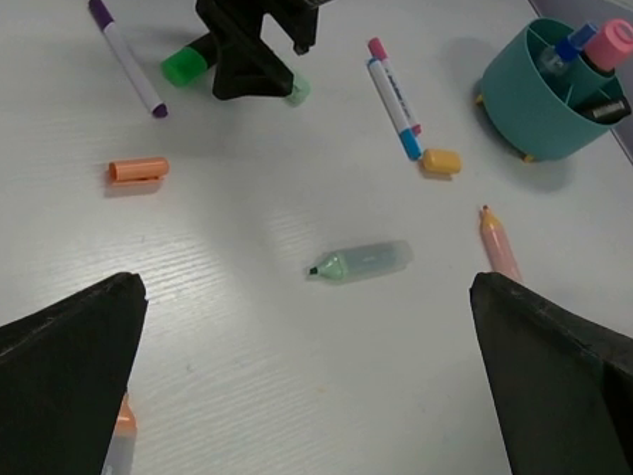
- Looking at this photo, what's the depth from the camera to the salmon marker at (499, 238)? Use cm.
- about 54.6 cm
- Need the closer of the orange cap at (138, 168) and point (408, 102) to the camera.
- the orange cap at (138, 168)
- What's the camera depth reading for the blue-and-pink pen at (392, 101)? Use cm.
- about 56.8 cm
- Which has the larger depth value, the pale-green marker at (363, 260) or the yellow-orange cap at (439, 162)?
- the yellow-orange cap
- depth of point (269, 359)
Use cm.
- about 40.0 cm
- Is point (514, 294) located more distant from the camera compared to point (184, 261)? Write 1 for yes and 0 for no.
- 0
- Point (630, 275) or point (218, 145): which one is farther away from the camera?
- point (630, 275)
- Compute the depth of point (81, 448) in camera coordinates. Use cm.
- about 11.6 cm
